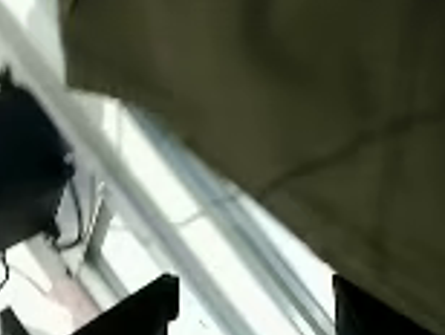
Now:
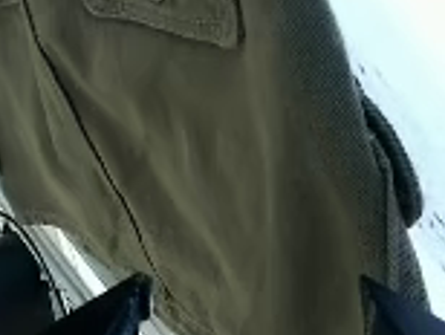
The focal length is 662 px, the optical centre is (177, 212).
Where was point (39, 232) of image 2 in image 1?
[77, 102]
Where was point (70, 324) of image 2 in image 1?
on the gripper
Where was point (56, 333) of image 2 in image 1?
on the gripper
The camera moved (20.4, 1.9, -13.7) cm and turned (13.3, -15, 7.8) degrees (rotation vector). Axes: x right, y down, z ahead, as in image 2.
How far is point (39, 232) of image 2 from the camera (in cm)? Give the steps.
Match in image 1: (77, 102)
Lens distortion: small
Without the rotation = (77, 102) rotated by (-13.3, 15, -7.8) degrees = (248, 260)
Parallax in x = 248 - 39 = 209 px
Pixels from centre = 248 - 177 = 71 px
Depth = (focal length · move right - pixels from centre · move ahead) / parallax = (662 · 20.4 - 71 · (-13.7)) / 209 = (13504.8 - (-972.7)) / 209 = 14477.5 / 209 = 69.3 cm
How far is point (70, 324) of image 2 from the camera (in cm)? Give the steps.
Match in image 1: it moves with the camera, so can't triangulate
Depth by eye ≈ 13.3 cm
